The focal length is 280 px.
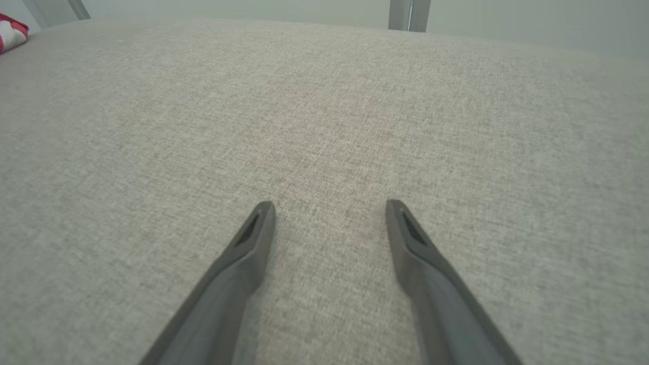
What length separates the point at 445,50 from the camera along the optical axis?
0.199m

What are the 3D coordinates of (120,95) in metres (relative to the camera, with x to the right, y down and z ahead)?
(-0.137, -0.058, 0.181)

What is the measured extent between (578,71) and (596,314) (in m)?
0.163

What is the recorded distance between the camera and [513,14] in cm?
45.7

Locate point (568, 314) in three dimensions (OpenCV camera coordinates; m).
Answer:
(0.070, 0.038, 0.077)

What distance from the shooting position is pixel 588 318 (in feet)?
0.251

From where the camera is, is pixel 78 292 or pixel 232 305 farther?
pixel 78 292

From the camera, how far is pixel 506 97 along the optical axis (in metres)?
0.150

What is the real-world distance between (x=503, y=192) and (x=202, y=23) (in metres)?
0.315

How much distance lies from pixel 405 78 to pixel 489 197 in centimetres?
9.5

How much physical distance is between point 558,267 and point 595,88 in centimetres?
13.3

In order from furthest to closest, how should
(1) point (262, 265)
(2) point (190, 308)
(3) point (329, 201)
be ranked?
(3) point (329, 201) > (1) point (262, 265) > (2) point (190, 308)

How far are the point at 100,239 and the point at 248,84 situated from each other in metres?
0.117

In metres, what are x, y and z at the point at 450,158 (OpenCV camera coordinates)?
(0.054, -0.010, 0.119)

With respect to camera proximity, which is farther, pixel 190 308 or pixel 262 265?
pixel 262 265

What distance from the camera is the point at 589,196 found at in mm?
103

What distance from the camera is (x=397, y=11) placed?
20.38 inches

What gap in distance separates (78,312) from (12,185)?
0.098 meters

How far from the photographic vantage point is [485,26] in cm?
48.5

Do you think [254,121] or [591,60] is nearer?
[254,121]

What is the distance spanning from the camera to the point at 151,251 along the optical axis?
0.099 meters

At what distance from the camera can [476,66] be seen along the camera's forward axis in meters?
0.177

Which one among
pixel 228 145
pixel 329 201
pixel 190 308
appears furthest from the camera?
pixel 228 145
